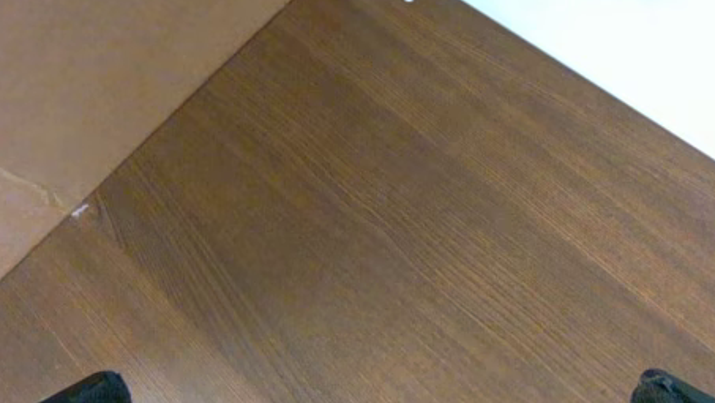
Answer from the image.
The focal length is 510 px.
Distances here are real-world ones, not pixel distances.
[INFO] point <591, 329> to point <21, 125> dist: 20 in
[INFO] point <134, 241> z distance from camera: 20 in
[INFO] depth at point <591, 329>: 17 in
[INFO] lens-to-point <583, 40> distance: 18 in
